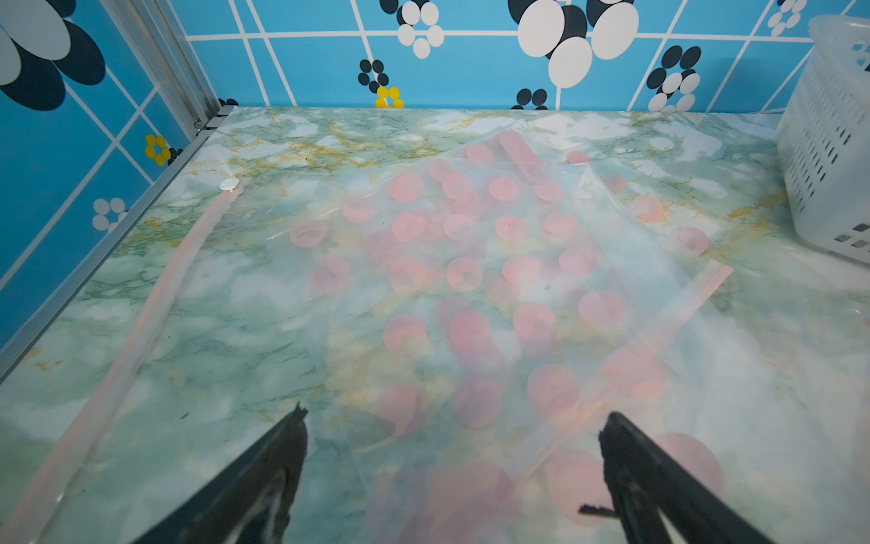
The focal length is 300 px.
From the wrist camera, does the pink zipper strip show up left or right of the gripper?
Hmm, left.
From the jaws, how far left or right is the zip-top bag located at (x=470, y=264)?
1.6 centimetres right.
Say the depth of the pink zipper strip.
I'd estimate 20.0 centimetres.
i need the depth for the zip-top bag
Maybe 23.1 centimetres.
